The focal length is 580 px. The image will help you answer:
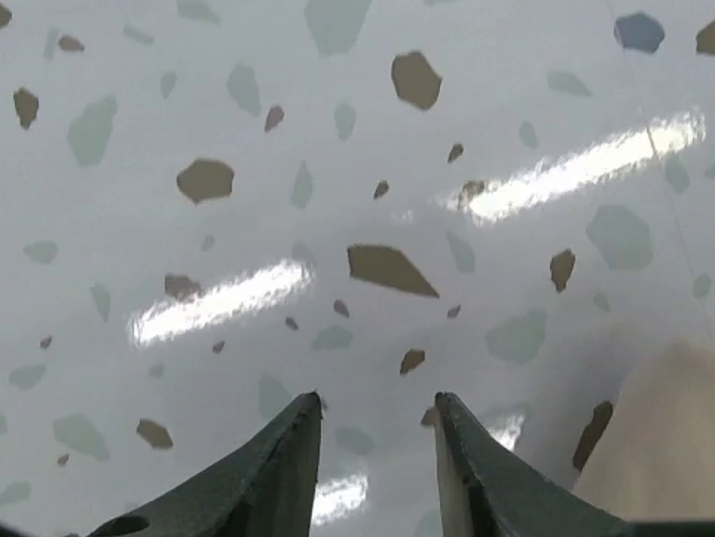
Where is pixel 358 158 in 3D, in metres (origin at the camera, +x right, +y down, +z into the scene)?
(0.001, -0.035, 0.191)

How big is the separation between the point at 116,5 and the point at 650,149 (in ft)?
0.58

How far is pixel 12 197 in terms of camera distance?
8.12 inches

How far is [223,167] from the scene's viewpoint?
19.6cm

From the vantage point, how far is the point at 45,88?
20.3cm

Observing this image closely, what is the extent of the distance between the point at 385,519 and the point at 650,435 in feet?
0.31

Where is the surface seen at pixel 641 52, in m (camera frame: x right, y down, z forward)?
(0.089, -0.068, 0.178)

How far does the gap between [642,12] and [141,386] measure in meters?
0.20

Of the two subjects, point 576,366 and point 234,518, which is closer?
point 234,518

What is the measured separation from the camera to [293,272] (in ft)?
0.64

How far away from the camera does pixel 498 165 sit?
0.18 metres

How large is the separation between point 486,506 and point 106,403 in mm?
168

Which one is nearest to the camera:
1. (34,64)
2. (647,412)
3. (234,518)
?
(234,518)

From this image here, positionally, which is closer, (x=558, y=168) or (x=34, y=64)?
(x=558, y=168)

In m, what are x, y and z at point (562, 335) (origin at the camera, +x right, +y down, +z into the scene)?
(0.067, 0.022, 0.185)

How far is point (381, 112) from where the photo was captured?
0.19 meters

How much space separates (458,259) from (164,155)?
10.3 cm

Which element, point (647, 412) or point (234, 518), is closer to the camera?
point (234, 518)

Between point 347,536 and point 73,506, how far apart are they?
0.10m

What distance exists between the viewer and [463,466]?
0.09m

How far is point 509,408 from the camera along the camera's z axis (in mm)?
188

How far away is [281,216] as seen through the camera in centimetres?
19.5

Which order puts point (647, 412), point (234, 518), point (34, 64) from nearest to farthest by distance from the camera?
point (234, 518)
point (647, 412)
point (34, 64)
